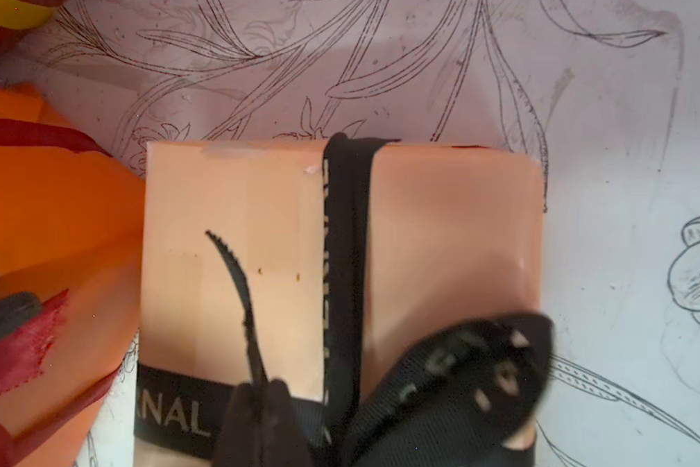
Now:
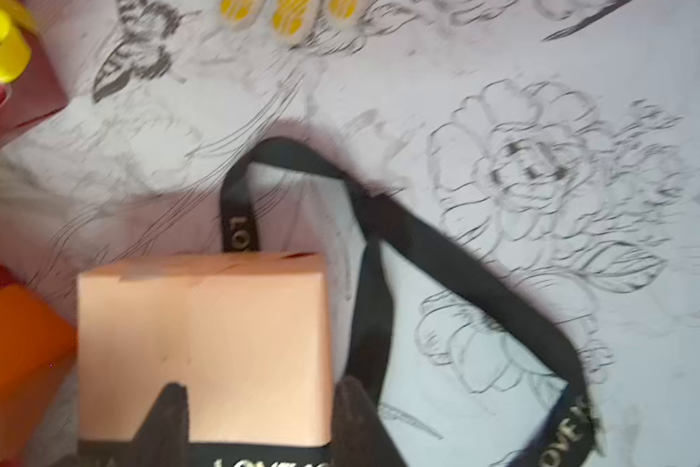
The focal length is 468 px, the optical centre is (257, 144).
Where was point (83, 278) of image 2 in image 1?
[153, 149]
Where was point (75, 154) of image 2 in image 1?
[149, 6]
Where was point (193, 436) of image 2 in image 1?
[296, 394]
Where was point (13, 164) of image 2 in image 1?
[79, 23]
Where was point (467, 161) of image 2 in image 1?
out of view
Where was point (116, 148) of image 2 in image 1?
out of view
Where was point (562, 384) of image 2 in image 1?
out of view
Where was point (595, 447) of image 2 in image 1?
out of view
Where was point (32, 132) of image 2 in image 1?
out of view
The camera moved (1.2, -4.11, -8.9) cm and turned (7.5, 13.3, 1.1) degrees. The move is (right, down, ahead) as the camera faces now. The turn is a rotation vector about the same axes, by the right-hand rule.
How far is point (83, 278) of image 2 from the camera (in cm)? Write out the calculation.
Same point in image 1: (153, 149)
Lens distortion: small, but non-square pixels can throw off triangulation
Depth ≈ 24.8 cm
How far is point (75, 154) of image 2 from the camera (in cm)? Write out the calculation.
Same point in image 1: (149, 6)
Lens distortion: small, but non-square pixels can throw off triangulation
Depth ≈ 32.3 cm
